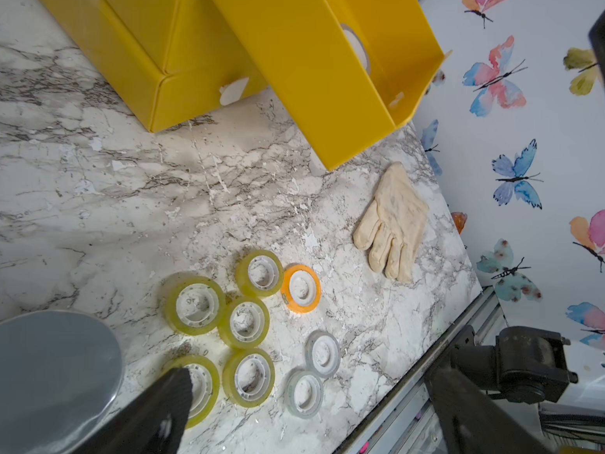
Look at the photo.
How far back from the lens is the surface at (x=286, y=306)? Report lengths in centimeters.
The camera is 30 centimeters from the surface at (x=286, y=306).
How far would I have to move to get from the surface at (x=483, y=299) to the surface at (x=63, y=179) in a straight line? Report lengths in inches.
Roughly 30 inches.
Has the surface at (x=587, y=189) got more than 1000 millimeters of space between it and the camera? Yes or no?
No.
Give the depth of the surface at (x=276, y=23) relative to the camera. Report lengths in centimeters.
Around 15 centimeters.
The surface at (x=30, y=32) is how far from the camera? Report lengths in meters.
Around 0.24 meters.
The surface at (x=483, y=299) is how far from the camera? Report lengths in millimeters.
The camera is 602 millimeters from the surface at (x=483, y=299).
